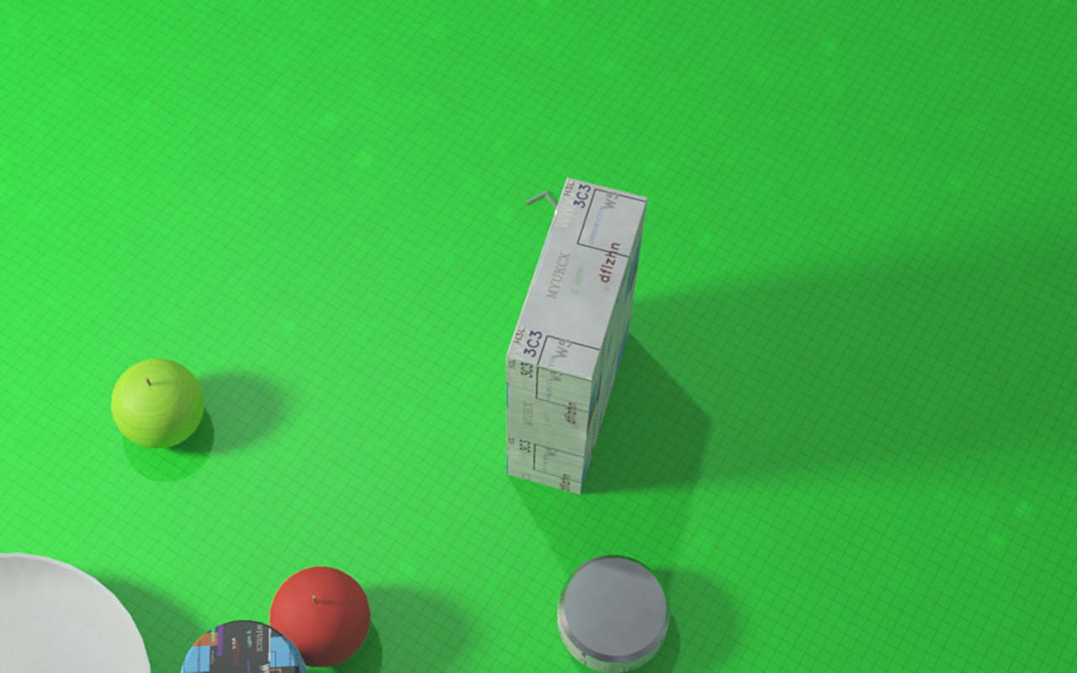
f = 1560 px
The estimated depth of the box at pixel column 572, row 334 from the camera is 1091 millimetres.
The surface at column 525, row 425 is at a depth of 1171 millimetres.
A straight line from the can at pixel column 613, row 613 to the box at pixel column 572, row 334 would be 228 millimetres long.
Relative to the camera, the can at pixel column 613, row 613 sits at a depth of 1173 millimetres.
